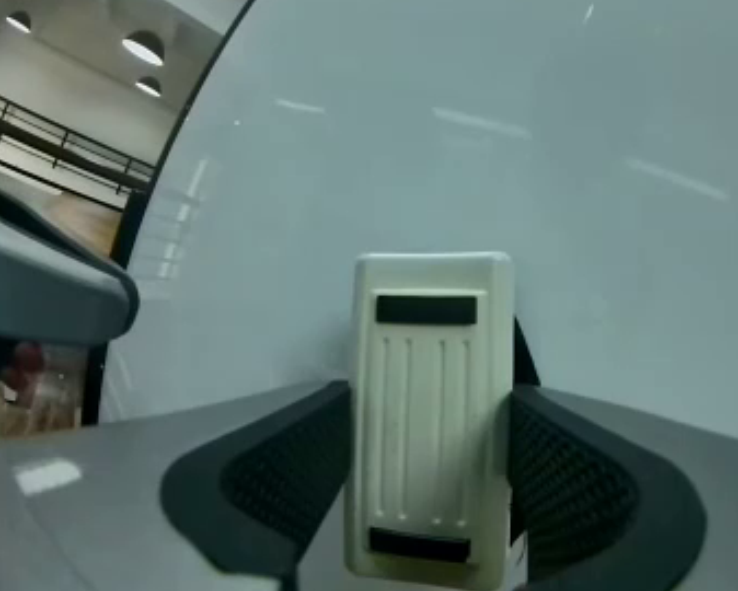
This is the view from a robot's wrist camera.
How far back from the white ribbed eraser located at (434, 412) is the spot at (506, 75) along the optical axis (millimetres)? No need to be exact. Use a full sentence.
The spot at (506, 75) is farther from the camera than the white ribbed eraser located at (434, 412) by 31 millimeters.

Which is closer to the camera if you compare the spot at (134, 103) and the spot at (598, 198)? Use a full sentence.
For the spot at (134, 103) versus the spot at (598, 198), closer to the camera is the spot at (598, 198).

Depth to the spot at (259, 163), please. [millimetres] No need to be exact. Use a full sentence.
The camera is separated from the spot at (259, 163) by 237 millimeters.

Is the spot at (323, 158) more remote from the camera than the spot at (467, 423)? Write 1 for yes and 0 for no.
1

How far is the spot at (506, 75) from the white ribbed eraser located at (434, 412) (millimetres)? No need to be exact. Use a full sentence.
The distance of the spot at (506, 75) from the white ribbed eraser located at (434, 412) is about 154 millimeters.

